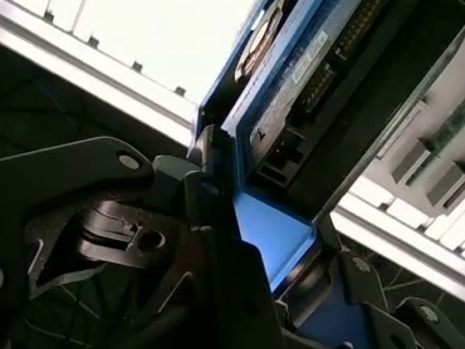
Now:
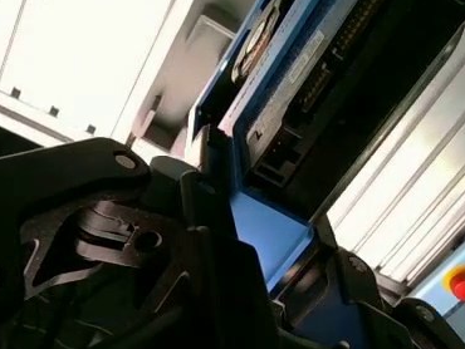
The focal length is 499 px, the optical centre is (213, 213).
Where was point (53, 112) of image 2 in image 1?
[136, 67]
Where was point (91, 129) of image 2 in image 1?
[180, 91]
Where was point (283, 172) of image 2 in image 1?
moved
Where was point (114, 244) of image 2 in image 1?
moved
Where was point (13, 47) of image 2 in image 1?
out of view
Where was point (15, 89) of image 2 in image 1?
[93, 38]
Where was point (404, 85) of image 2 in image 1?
moved
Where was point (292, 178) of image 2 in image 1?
moved
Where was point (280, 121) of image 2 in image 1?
moved
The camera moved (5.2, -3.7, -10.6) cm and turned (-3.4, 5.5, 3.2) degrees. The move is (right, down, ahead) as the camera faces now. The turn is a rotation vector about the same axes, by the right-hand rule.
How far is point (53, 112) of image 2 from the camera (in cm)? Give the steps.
Same point in image 1: (136, 67)
Lens distortion: small
With the camera's turn undone = (136, 67) rotated by (3.4, -5.5, -3.2) degrees = (75, 37)
Shift in y = 37 - 112 = -75 px
Pixels from centre = 37 - 213 = -176 px
Depth = (focal length · move down - pixels from centre · move ahead) / shift = (499 · (-3.7) - (-176) · (-10.6)) / (-75) = (-1846.3 - 1865.6) / (-75) = -3711.9 / (-75) = 49.5 cm
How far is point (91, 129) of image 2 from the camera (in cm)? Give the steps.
Same point in image 1: (180, 91)
Lens distortion: small
With the camera's turn undone = (180, 91) rotated by (3.4, -5.5, -3.2) degrees = (123, 61)
Shift in y = 61 - 129 = -68 px
Pixels from centre = 61 - 213 = -152 px
Depth = (focal length · move down - pixels from centre · move ahead) / shift = (499 · (-3.7) - (-152) · (-10.6)) / (-68) = (-1846.3 - 1611.2) / (-68) = -3457.5 / (-68) = 50.8 cm
